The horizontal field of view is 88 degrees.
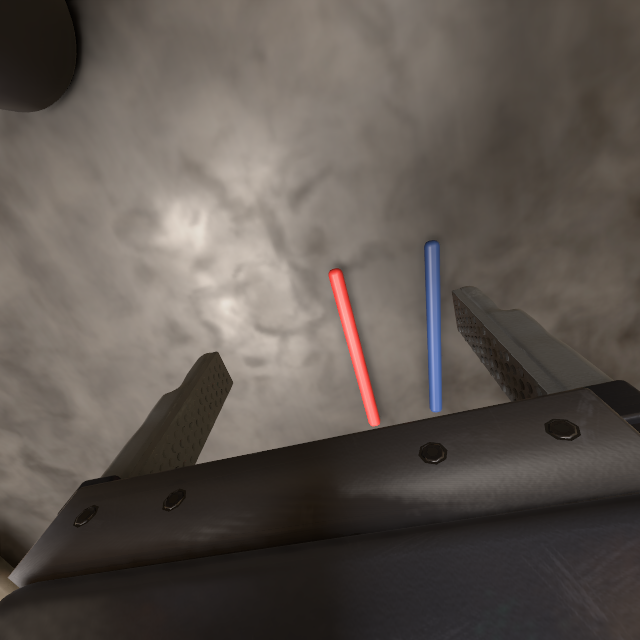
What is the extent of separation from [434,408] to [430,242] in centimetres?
13.3

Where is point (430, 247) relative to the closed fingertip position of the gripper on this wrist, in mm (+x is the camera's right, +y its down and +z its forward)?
(64, -56, 56)

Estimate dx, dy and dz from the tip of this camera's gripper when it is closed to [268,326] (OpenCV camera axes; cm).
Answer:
(-4.5, -0.5, 9.4)

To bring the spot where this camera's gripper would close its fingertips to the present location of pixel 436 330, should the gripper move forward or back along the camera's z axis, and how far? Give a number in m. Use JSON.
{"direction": "forward", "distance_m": 0.080}

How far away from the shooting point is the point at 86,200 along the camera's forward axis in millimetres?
217

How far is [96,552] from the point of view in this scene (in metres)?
0.060

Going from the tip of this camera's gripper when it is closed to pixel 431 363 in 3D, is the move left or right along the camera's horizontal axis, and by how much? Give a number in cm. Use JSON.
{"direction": "right", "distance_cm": 7.7}

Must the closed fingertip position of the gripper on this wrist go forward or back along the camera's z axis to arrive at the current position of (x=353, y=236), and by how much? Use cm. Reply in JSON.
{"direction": "forward", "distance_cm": 6.3}

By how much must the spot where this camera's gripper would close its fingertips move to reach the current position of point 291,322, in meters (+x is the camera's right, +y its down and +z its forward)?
(-0.028, -0.008, 0.091)

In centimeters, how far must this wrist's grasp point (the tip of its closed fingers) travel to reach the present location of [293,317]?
9.4

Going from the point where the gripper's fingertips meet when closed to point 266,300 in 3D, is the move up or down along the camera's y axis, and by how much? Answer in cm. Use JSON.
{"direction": "up", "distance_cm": 2.4}

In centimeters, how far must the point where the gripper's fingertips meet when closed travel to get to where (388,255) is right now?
9.4

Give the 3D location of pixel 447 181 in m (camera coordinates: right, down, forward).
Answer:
(0.078, -0.085, 0.202)

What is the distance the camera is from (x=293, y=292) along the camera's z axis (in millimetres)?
237

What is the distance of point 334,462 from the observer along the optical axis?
0.061 m

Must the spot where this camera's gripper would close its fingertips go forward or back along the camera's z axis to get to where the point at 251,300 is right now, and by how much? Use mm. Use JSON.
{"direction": "forward", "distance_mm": 85}

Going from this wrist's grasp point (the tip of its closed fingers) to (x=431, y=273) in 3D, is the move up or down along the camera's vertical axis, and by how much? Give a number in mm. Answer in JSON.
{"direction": "up", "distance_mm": 40}

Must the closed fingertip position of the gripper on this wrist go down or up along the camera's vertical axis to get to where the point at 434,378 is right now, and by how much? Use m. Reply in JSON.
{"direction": "down", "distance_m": 0.035}
